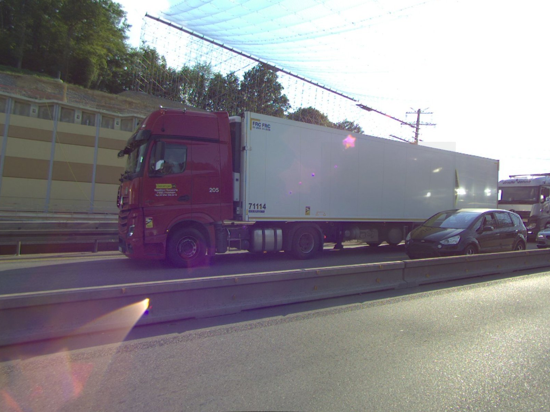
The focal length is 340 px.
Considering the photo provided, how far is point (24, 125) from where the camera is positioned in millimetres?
41468

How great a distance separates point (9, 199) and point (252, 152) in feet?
143

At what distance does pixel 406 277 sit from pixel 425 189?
7654 millimetres

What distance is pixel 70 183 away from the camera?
1711 inches

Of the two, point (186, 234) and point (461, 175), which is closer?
point (186, 234)

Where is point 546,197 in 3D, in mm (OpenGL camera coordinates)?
(15698, 478, -20084)

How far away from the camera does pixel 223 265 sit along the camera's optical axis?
27.2 feet

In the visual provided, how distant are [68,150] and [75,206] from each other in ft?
23.8

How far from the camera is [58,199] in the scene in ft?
139

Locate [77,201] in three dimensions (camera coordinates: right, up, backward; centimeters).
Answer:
(-2590, 56, -4365)

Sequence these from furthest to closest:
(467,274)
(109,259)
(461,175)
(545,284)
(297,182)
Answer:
(461,175) → (297,182) → (109,259) → (467,274) → (545,284)

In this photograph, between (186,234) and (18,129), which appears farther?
(18,129)

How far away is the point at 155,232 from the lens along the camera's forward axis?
7.91m

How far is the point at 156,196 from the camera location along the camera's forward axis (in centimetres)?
796

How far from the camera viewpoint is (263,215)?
9.46m

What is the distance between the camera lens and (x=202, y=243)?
8639 mm

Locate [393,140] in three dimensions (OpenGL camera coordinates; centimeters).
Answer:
(429, 229, -1245)

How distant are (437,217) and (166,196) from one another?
8721mm

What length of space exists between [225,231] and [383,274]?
4296mm

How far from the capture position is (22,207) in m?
40.2

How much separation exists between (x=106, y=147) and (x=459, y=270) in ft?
159

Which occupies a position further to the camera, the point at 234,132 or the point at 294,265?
the point at 234,132

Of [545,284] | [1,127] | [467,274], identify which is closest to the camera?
[545,284]
